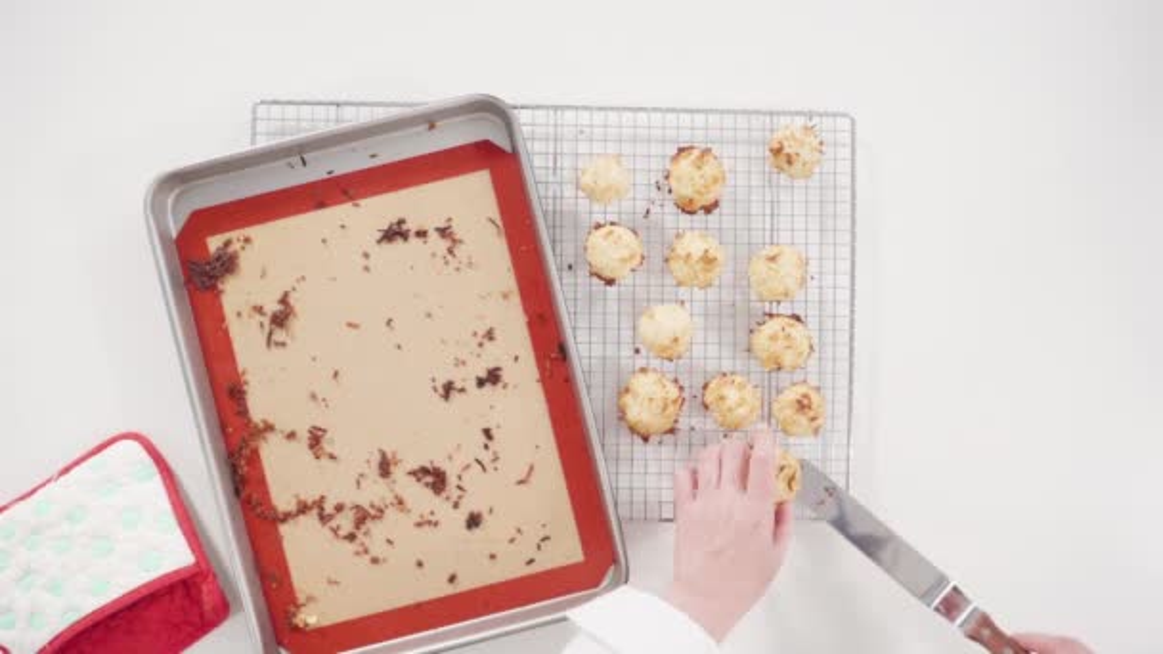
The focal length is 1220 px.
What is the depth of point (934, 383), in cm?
116.7
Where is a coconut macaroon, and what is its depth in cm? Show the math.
Location: (651, 404)
Edges: (649, 438), (651, 370)
Size in the image = sqrt((651 - 649)**2 + (438 - 370)**2) = 68 px
Real size ~ 6.1 cm
Distance from the camera = focal length * real size / size in the image = 1220 * 6.1 / 68 = 109.4 cm
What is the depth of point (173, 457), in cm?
115.2
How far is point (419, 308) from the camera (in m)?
1.117
